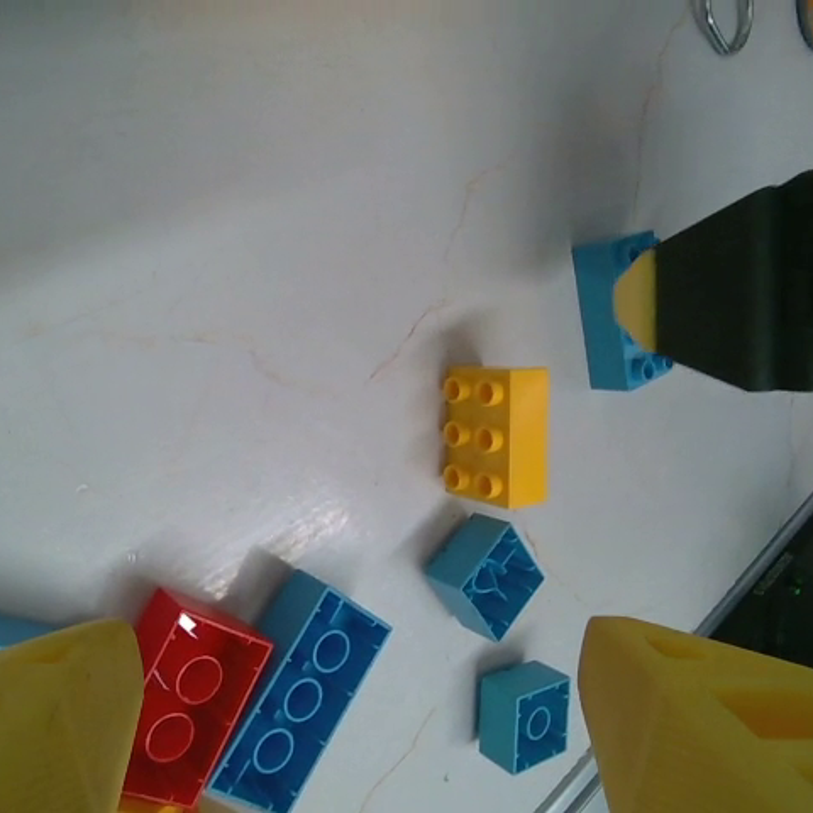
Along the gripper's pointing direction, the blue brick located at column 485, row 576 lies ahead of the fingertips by 129 millimeters.
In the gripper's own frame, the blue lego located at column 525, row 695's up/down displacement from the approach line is 137 millimeters down.
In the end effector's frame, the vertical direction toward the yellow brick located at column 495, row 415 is down.
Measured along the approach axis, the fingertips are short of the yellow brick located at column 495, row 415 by 134 millimeters.
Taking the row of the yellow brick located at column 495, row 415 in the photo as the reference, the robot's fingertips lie below it.
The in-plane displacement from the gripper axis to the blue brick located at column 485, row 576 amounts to 49 millimeters right and 95 millimeters down.
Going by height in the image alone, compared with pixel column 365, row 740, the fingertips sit higher.
